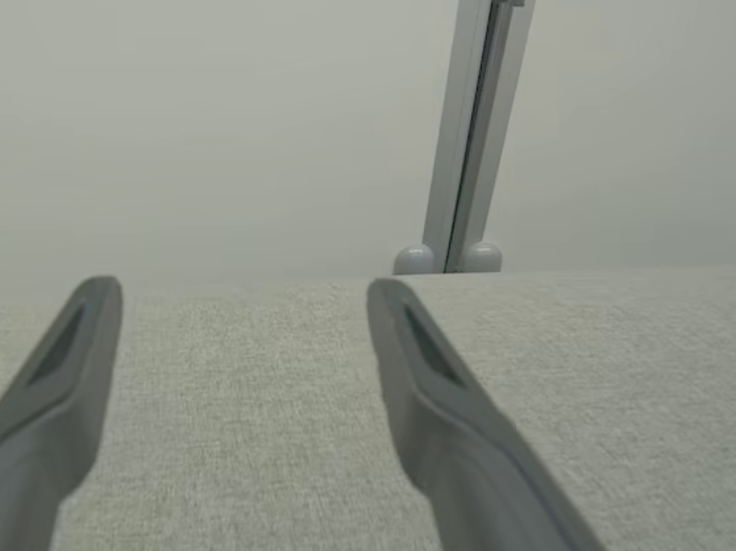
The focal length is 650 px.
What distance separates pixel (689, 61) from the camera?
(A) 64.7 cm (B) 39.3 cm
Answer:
A
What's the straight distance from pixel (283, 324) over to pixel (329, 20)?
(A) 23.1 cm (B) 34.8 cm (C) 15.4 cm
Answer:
B
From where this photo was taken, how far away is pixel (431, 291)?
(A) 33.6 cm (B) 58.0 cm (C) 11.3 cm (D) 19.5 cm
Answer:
A
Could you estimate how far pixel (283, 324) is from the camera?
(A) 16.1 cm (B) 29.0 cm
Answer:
B
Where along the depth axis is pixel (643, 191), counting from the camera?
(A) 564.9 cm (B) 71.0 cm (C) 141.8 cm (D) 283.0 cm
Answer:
B
